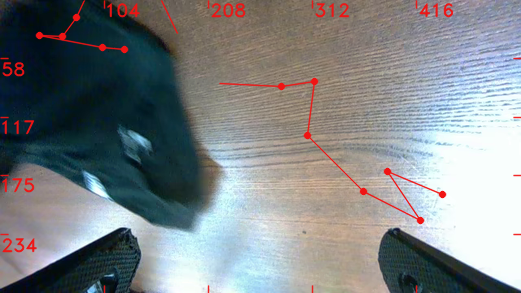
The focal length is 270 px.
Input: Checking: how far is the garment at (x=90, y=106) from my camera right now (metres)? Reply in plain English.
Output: I'd estimate 0.277 meters.
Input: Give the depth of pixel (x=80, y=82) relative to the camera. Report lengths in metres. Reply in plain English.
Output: The depth is 0.262 meters.
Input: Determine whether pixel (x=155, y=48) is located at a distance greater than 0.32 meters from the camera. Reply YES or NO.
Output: NO
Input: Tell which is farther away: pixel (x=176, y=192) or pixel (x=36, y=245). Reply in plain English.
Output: Pixel (x=36, y=245), it's more distant.
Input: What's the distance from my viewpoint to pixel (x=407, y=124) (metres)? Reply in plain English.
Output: I'd estimate 0.184 meters.
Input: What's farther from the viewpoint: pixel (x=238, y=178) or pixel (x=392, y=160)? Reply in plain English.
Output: That would be pixel (x=238, y=178).
